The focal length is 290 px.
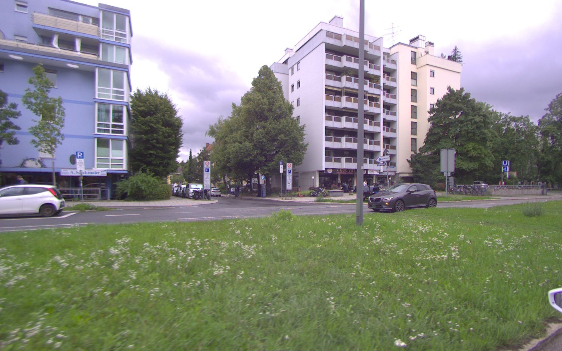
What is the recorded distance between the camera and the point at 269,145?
37152 millimetres

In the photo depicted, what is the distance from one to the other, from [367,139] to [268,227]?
38812mm

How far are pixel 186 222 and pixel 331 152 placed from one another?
3685 cm

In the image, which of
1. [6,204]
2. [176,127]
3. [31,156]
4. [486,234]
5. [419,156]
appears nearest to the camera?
[486,234]

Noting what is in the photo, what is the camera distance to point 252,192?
149ft

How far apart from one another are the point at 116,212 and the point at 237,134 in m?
25.2

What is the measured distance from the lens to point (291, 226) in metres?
7.46

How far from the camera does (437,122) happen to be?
4379 centimetres

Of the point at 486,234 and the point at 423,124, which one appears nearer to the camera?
the point at 486,234

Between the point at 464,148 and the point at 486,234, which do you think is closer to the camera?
the point at 486,234

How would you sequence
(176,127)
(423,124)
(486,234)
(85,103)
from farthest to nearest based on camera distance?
(423,124) > (176,127) > (85,103) > (486,234)

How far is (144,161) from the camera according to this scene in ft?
94.6

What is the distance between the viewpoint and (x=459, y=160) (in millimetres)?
40214

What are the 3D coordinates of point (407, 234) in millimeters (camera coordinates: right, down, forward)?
(2510, 1102, 5809)

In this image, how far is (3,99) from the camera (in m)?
19.8

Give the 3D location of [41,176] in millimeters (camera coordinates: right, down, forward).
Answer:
(-20319, -77, 24188)

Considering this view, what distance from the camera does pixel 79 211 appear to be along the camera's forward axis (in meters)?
15.2

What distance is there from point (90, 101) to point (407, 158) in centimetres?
4271

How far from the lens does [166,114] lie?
2695cm

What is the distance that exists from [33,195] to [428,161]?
45.1 metres

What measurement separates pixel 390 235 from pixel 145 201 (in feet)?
63.0

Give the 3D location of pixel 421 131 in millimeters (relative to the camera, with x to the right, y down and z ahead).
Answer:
(24230, -7731, 50517)

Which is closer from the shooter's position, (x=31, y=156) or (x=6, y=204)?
(x=6, y=204)
